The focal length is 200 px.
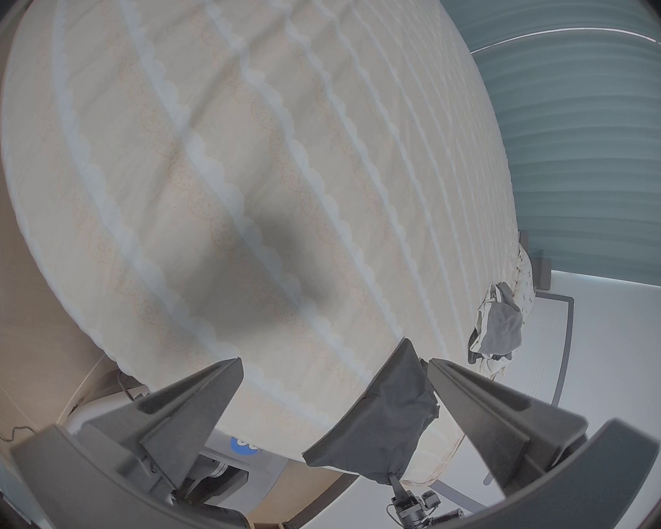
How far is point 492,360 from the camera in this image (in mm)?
628

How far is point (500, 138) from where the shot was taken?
0.725 meters

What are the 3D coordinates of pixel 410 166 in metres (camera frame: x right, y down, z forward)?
(0.114, -0.140, 0.258)

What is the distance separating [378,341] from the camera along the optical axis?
0.250 m

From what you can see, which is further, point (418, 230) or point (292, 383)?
point (418, 230)

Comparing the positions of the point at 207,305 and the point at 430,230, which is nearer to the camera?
the point at 207,305

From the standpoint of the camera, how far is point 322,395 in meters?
0.203

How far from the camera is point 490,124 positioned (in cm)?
59.4

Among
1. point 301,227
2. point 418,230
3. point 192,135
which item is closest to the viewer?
point 192,135

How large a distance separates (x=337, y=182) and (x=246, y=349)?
17.3 centimetres

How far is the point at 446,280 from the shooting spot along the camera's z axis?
0.351 metres

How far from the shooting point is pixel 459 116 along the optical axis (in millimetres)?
370

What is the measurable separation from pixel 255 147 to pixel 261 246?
8.0cm

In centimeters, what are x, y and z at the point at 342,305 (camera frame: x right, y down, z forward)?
(1.3, 4.3, 20.9)

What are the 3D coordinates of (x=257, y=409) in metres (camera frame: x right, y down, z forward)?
(-0.070, 0.137, 0.160)

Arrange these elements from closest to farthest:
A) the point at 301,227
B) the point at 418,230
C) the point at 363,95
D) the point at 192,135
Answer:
the point at 192,135
the point at 301,227
the point at 363,95
the point at 418,230

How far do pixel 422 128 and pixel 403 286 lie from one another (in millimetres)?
256

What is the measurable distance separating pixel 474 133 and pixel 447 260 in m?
0.426

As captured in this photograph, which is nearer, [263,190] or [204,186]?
[204,186]

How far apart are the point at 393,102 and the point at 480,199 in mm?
397

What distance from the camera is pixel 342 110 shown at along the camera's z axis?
0.606 ft

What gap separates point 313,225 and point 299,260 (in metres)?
0.034

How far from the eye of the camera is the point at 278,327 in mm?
169
